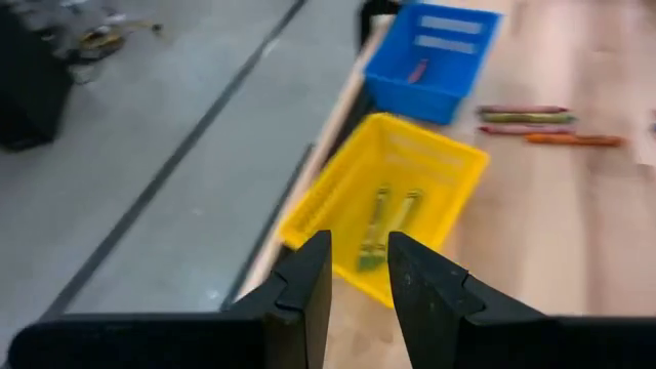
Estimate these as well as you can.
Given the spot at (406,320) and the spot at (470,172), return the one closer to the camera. spot at (406,320)
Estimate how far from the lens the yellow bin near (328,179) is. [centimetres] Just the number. 29.2
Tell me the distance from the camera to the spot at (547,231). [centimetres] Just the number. 29.1
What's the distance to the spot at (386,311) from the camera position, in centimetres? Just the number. 27.3
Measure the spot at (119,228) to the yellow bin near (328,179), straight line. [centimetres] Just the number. 141.7
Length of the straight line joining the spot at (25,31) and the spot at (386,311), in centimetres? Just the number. 246.2
